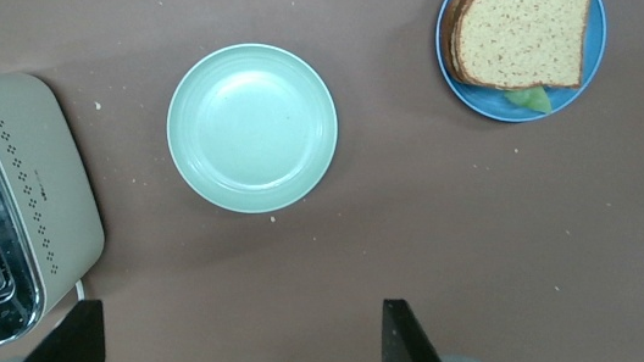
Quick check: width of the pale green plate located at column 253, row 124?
~19.7 cm.
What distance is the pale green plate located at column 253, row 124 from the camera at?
~56.9 cm.
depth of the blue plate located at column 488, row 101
~56.2 cm.
